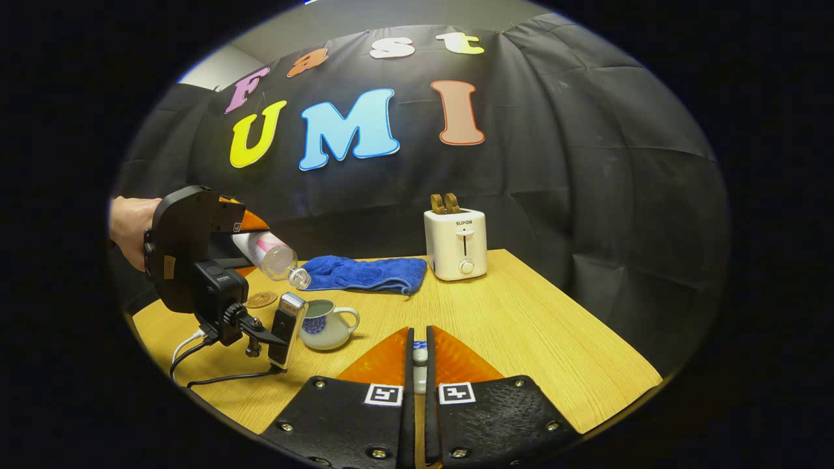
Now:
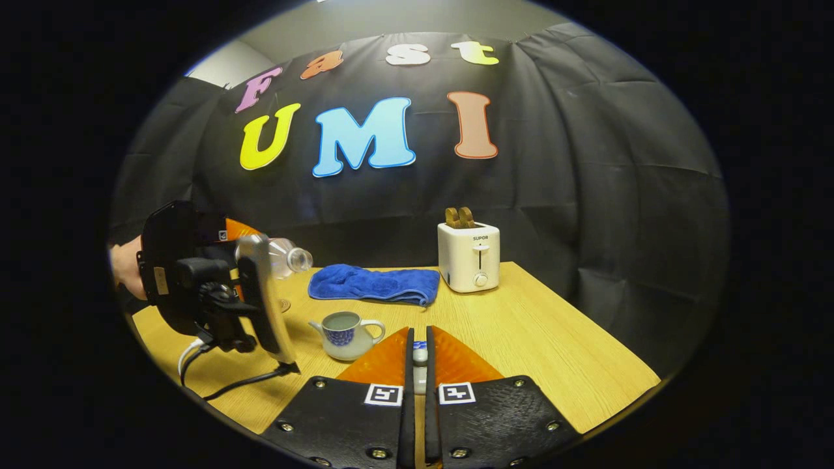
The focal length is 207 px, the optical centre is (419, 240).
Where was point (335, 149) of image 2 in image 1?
[320, 142]
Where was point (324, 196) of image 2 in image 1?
[310, 189]
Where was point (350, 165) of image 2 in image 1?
[335, 157]
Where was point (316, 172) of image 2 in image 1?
[303, 165]
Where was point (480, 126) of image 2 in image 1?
[466, 113]
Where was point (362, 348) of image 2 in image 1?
[337, 336]
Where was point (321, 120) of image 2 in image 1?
[306, 115]
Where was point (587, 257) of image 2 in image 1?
[581, 243]
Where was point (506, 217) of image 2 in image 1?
[496, 204]
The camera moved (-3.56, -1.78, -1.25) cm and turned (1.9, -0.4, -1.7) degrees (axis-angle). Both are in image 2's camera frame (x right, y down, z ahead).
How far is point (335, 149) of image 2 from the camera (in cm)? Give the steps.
Same point in image 1: (320, 142)
Lens distortion: too large to triangulate
Depth by eye ≈ 60.9 cm
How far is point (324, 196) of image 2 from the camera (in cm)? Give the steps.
Same point in image 1: (310, 189)
Lens distortion: too large to triangulate
Depth by eye ≈ 64.2 cm
